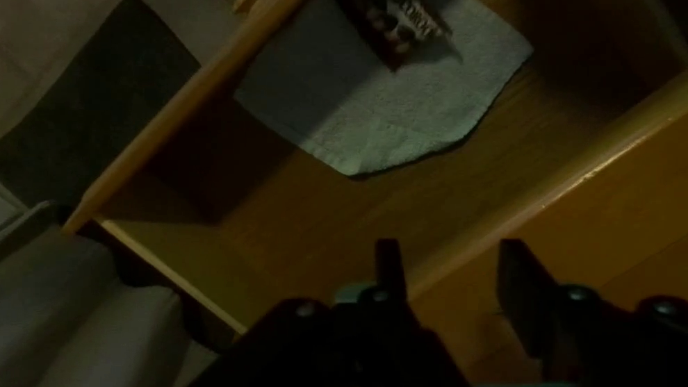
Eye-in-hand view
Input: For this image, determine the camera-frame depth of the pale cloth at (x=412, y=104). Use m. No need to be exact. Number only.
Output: 0.56
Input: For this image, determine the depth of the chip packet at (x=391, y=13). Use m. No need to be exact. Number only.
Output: 0.53
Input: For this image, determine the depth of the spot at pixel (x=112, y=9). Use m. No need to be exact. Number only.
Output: 1.16
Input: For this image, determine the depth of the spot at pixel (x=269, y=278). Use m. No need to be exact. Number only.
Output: 0.65
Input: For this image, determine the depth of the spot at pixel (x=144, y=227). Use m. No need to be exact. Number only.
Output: 0.54
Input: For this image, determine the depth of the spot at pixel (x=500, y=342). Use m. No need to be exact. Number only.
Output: 0.38
